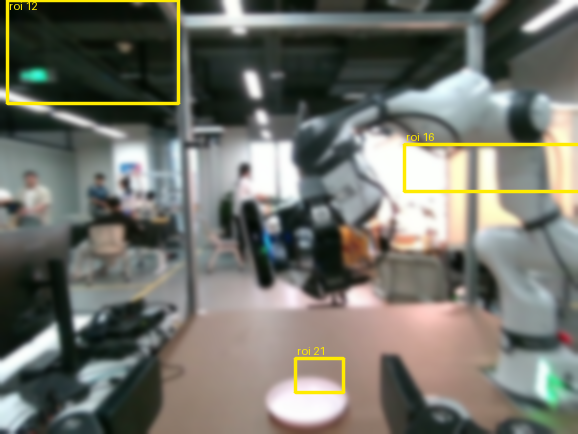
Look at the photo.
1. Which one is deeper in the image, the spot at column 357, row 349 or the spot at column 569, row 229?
spot at column 357, row 349
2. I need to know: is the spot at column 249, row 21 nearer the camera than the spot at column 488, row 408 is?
No.
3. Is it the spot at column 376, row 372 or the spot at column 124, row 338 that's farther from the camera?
spot at column 124, row 338
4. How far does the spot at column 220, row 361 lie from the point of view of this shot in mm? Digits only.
1093
